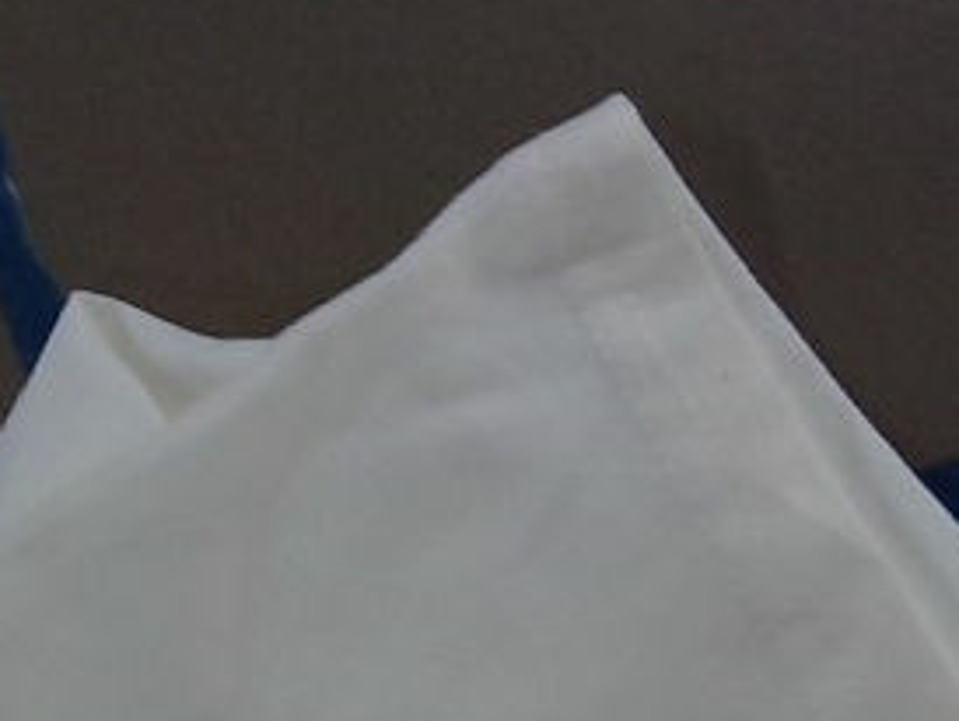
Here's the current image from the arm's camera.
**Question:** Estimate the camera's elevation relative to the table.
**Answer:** approximately 0.227 metres

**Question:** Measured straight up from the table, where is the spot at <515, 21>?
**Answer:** approximately 0.000 metres

